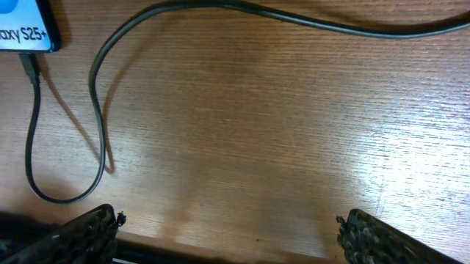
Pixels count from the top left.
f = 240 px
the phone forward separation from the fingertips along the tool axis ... 12 centimeters
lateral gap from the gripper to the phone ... left 15 centimeters
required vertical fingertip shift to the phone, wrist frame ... up 6 centimeters
